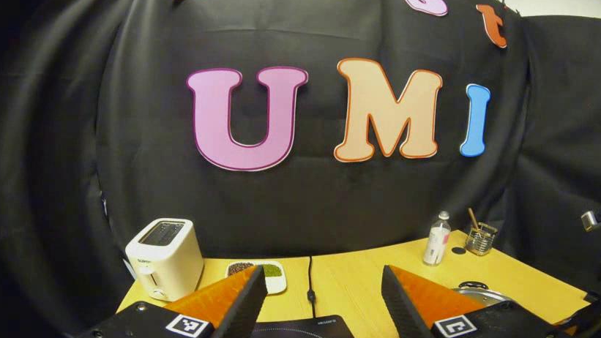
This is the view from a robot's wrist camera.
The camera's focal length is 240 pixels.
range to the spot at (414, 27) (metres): 0.515
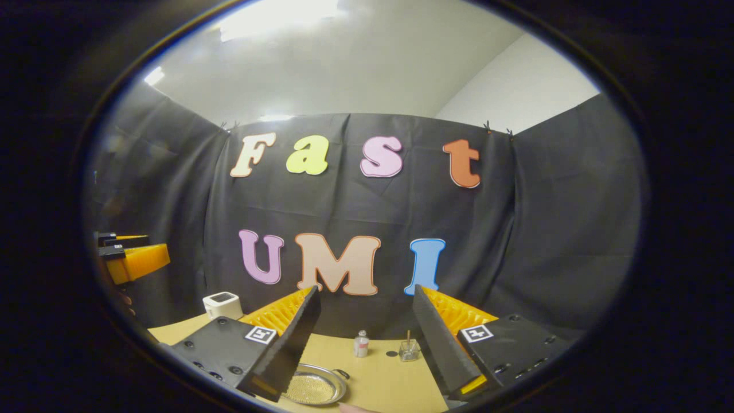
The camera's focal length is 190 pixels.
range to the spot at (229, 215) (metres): 0.810
